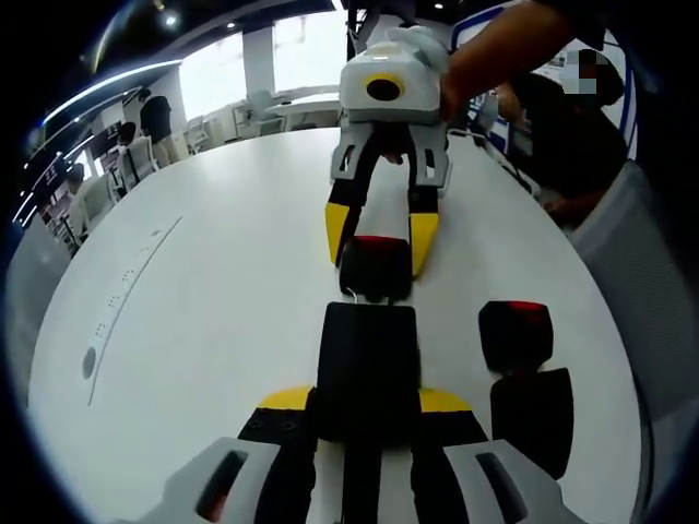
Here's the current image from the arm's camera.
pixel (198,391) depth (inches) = 4.6
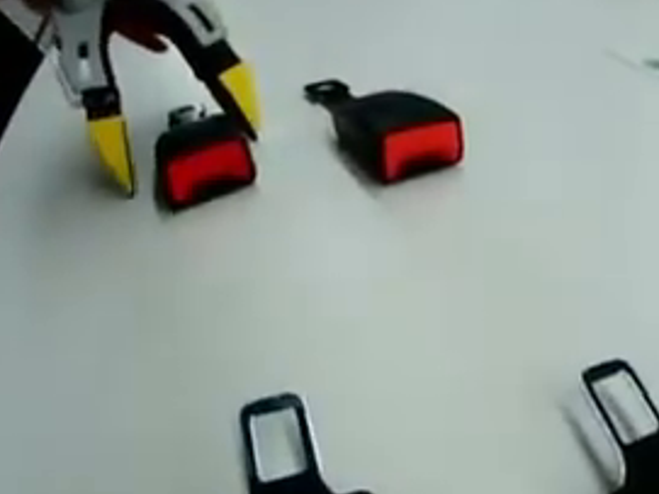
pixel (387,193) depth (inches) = 9.9
